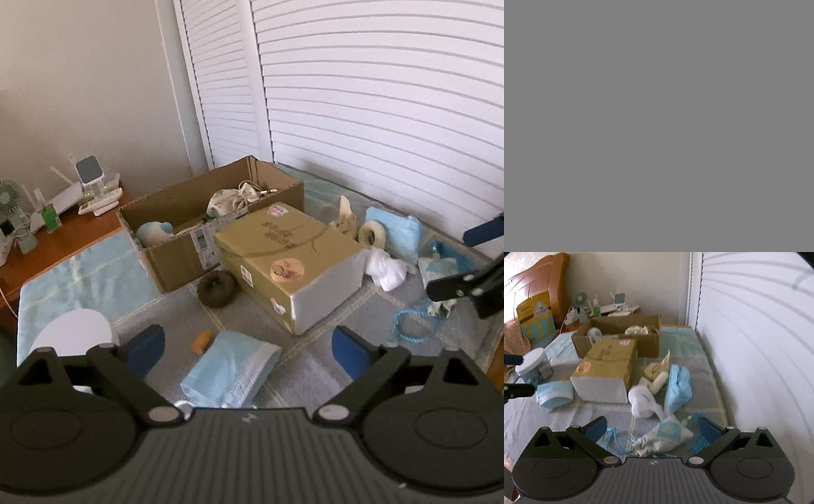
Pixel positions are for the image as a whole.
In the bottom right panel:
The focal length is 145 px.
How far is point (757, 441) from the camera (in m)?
0.066
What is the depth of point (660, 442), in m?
0.167
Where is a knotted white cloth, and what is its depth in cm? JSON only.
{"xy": [642, 401], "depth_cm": 20.4}
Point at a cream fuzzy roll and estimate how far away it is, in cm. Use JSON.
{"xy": [659, 380], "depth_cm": 22.6}
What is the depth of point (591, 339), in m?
0.308
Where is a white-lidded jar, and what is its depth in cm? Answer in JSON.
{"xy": [533, 366], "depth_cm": 24.1}
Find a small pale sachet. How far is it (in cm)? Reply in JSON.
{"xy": [664, 436], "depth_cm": 17.1}
